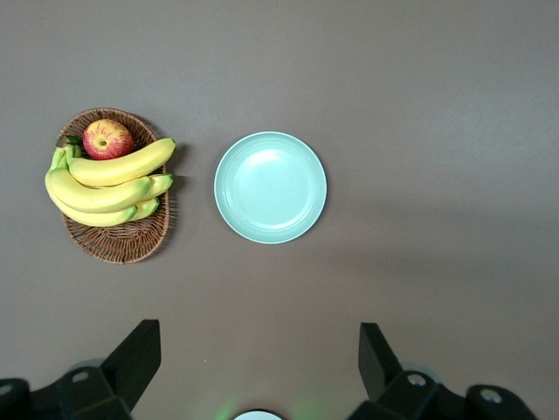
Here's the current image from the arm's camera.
For the plate, the width is 0.200 m.
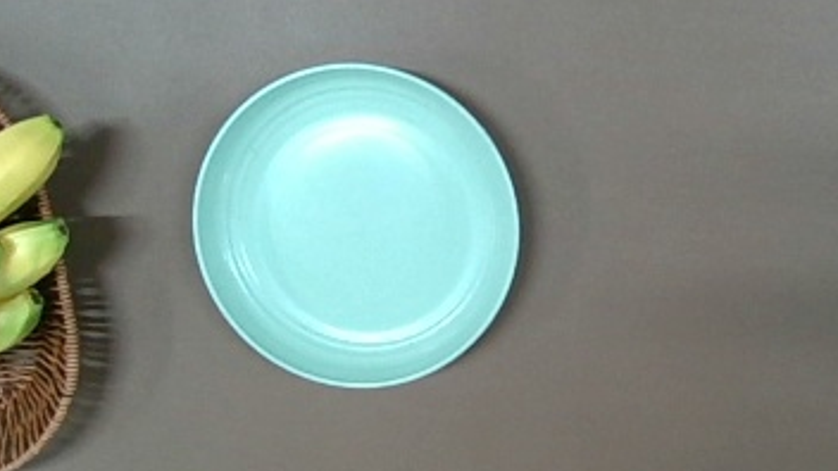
For the mint-green plate, the width is 0.201 m.
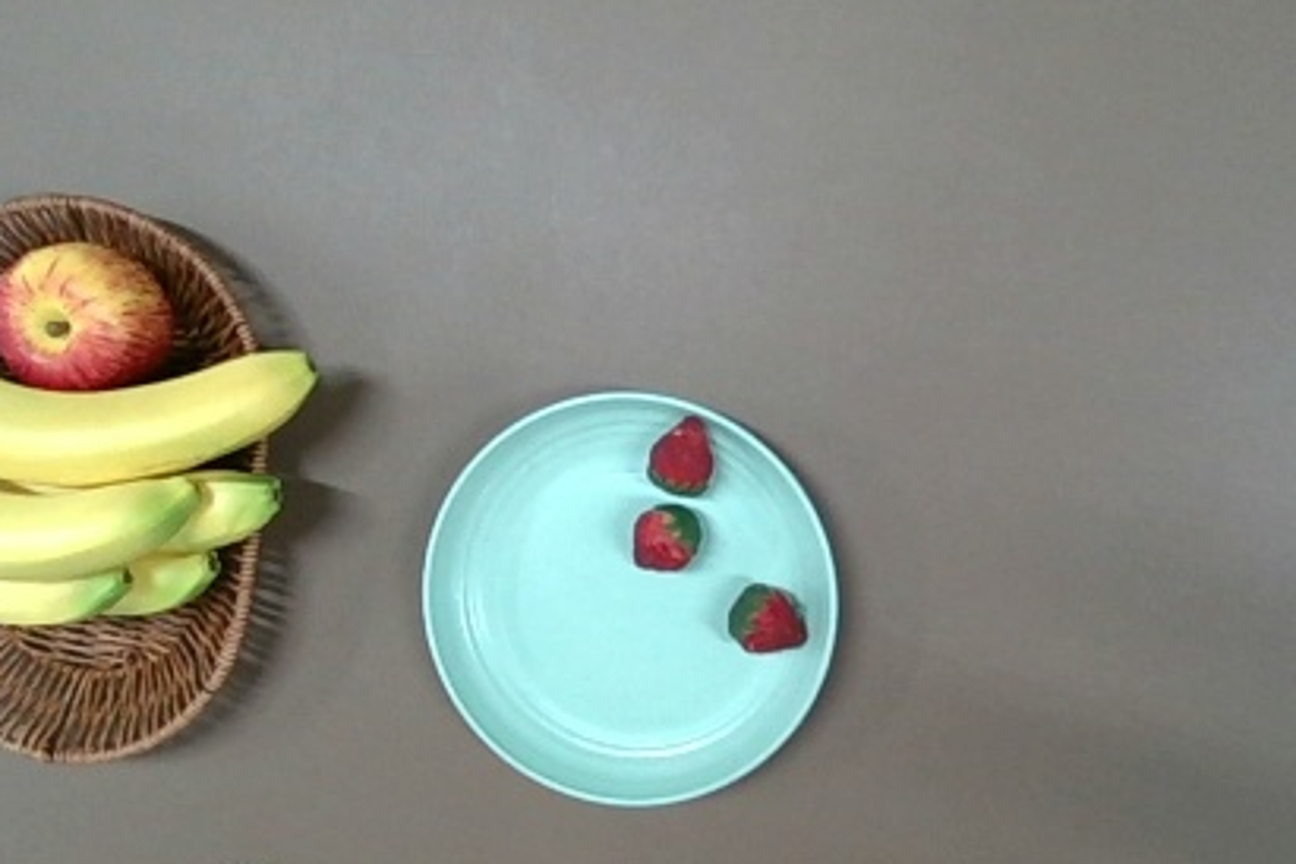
For the pale mint-green round plate, the width is 0.201 m.
